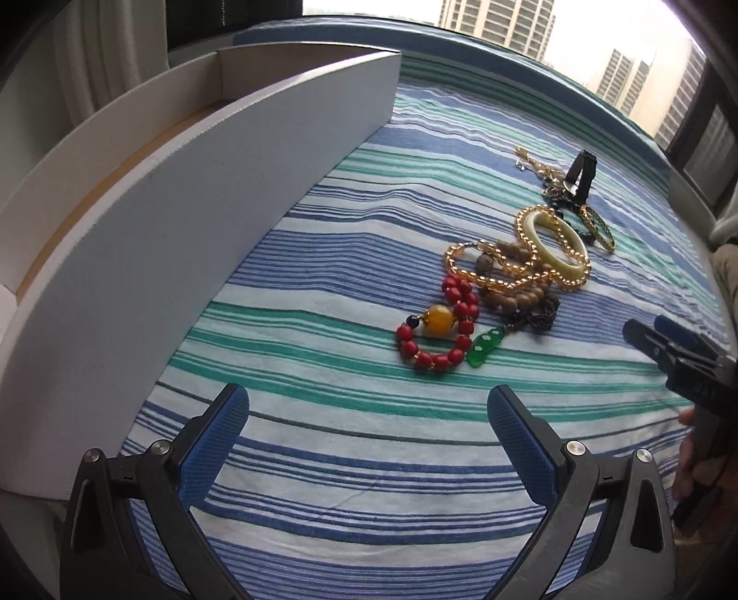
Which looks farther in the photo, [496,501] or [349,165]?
[349,165]

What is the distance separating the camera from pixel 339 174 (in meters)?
0.241

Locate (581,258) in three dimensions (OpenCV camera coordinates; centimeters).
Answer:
(19.9, -4.4, 20.7)

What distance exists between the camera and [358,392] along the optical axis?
14.8cm

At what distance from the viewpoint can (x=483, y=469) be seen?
0.428 feet

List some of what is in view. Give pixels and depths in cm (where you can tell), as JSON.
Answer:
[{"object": "long white open box", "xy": [207, 185], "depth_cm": 11.8}, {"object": "pale jade bangle", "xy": [556, 243]}, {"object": "green pendant", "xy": [485, 349], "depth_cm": 16.6}, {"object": "red bead bracelet", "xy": [436, 333]}]

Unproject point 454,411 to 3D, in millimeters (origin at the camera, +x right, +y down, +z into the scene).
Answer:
(49, 59, 147)

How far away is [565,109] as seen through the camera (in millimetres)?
418

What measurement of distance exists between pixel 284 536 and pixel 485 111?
0.618 m

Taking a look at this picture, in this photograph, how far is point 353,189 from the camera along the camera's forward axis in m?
0.231

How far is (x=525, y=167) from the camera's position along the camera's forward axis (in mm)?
301

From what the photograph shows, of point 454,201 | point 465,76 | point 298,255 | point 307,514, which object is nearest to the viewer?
point 307,514

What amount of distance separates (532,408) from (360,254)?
15.3 cm

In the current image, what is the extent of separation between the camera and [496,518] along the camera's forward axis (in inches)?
4.53

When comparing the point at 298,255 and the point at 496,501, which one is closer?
the point at 496,501

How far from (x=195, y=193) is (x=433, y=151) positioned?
259 millimetres

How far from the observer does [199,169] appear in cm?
10.8

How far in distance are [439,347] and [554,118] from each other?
2.174ft
